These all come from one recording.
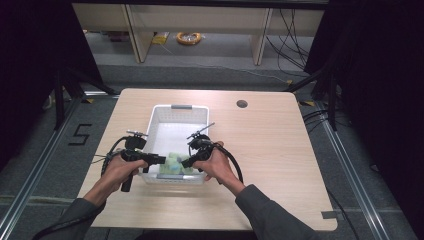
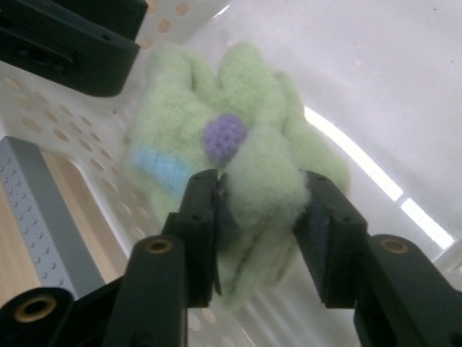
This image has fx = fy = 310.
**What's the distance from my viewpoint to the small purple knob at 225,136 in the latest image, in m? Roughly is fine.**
0.10

